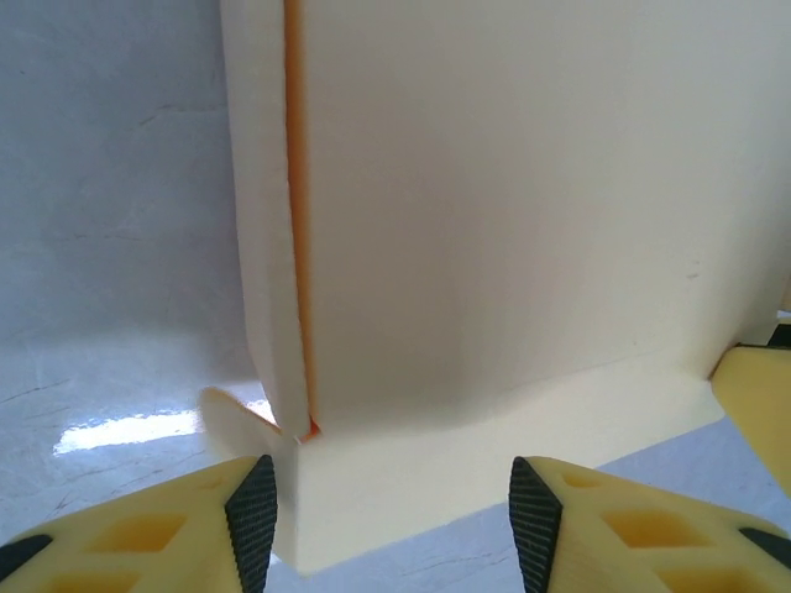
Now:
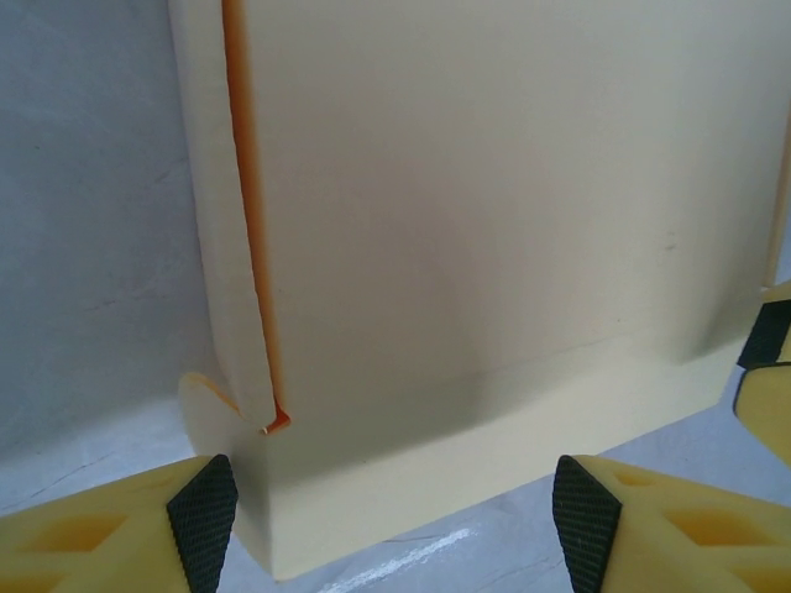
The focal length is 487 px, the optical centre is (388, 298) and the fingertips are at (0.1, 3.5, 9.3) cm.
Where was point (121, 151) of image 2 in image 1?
[108, 87]
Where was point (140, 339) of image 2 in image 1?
[107, 276]
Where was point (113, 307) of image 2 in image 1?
[83, 241]
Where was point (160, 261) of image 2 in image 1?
[134, 203]
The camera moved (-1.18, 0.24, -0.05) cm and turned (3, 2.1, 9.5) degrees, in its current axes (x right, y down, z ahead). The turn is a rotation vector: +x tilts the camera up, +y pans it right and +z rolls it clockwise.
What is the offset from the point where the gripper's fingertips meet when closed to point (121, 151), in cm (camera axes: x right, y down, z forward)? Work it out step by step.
Same point in image 1: (108, 87)
Lens distortion: small
Corrected for the turn = (108, 87) rotated by (-3, -2.1, -9.5) degrees = (60, 162)
Disparity in x = 60 − 121 = -61 px
Pixels from centre = 60 − 388 = -328 px
Depth = (focal length × move right − pixels from centre × move ahead) / disparity = (487 × (-1.18) − (-328) × (-0.05)) / (-61) = (-574.66 − 16.4) / (-61) = -591.06 / (-61) = 9.7 cm
Right of the camera = (x − centre x) × depth / focal length = (121 − 388) × 9.7 / 487 = -5.3 cm
Down from the camera = (y − centre y) × depth / focal length = (151 − 298) × 9.7 / 487 = -2.9 cm
From the fingertips = (right, down, depth) − fingertips = (-5.3, -2.9, 9.7) − (0.1, 3.5, 9.3) = (-5.4, -6.4, 0.4) cm
Would the fingertips close on that exact spot? no
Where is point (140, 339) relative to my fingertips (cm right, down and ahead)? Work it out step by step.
Same point in image 1: (107, 276)
Lens distortion: small
Corrected for the turn = (107, 276) rotated by (-3, -2.1, -9.5) degrees = (85, 350)
Disparity in x = 85 − 140 = -55 px
Pixels from centre = 85 − 388 = -303 px
Depth = (focal length × move right − pixels from centre × move ahead) / disparity = (487 × (-1.18) − (-303) × (-0.05)) / (-55) = (-574.66 − 15.15) / (-55) = -589.81 / (-55) = 10.7 cm
Right of the camera = (x − centre x) × depth / focal length = (140 − 388) × 10.7 / 487 = -5.4 cm
Down from the camera = (y − centre y) × depth / focal length = (339 − 298) × 10.7 / 487 = 0.9 cm
From the fingertips = (right, down, depth) − fingertips = (-5.4, 0.9, 10.7) − (0.1, 3.5, 9.3) = (-5.5, -2.6, 1.4) cm
Would the fingertips close on that exact spot? no
